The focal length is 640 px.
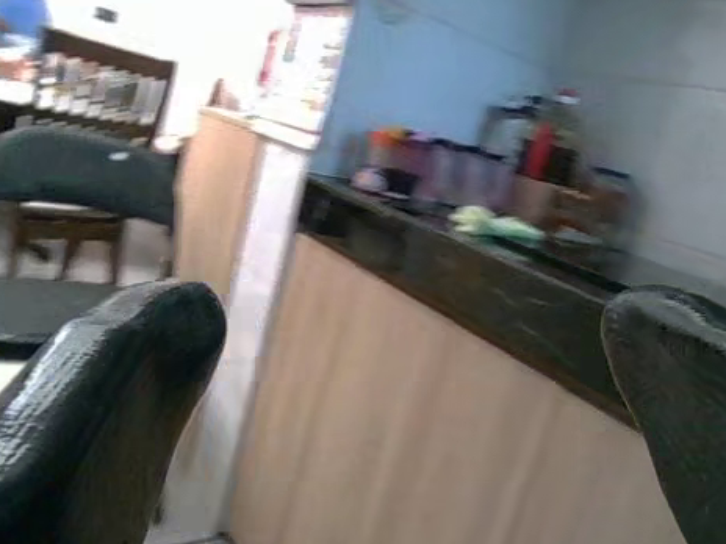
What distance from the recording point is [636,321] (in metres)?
0.098

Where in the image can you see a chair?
[57, 178]

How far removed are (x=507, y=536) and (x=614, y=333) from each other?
932 mm

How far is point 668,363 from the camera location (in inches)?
3.45

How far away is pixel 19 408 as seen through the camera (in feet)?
0.209

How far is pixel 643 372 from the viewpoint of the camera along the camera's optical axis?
0.095 meters

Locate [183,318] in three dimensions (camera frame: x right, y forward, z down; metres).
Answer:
(-0.026, 0.090, 0.007)

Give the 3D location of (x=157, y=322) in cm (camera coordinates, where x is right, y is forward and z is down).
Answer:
(-2.7, 8.3, 0.7)

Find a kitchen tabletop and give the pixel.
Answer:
(479, 272)

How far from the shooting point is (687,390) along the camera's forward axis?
0.082 metres

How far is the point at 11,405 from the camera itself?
2.53 inches

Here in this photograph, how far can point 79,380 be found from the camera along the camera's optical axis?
0.067m

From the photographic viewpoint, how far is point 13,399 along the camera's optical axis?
65 millimetres
